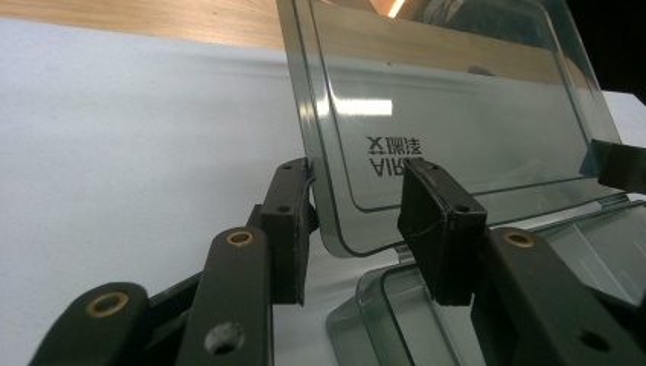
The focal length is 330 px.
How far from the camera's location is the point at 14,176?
10.3 centimetres

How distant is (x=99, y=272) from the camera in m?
0.10

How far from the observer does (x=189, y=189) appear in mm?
123

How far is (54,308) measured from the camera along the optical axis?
0.09 metres

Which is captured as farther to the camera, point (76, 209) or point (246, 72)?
point (246, 72)

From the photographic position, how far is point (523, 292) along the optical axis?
0.05m

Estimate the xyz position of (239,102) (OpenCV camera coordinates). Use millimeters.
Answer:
(-39, -38, 157)

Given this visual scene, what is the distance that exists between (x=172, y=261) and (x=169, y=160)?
0.133 ft

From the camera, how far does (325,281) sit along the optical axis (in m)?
0.12

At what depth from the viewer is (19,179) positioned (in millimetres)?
103

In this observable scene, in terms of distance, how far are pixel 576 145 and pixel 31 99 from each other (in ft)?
0.85

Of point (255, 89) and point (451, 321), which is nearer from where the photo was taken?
point (451, 321)

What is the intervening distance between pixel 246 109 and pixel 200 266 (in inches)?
3.07

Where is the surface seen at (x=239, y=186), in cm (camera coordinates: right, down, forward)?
(-3.3, 0.1, 13.1)

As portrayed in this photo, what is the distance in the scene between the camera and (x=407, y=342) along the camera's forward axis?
12.2 centimetres

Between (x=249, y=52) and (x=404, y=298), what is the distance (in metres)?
0.14

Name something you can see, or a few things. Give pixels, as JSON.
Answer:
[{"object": "lid", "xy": [457, 130]}]

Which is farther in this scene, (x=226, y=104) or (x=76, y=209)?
(x=226, y=104)
